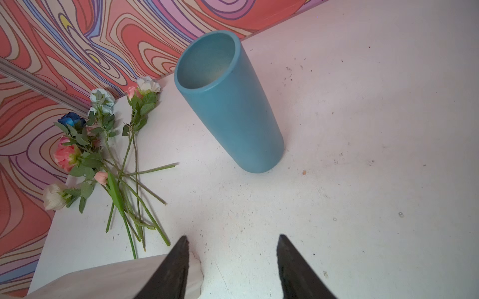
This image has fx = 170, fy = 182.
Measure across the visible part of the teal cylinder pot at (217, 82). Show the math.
Physical size ≈ 21.8 cm
Edges: (196, 39), (261, 172)
Size in the image = √((261 − 196)² + (172 − 39)²) = 148 px
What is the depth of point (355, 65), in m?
0.324
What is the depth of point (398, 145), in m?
0.254
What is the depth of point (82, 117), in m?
0.735
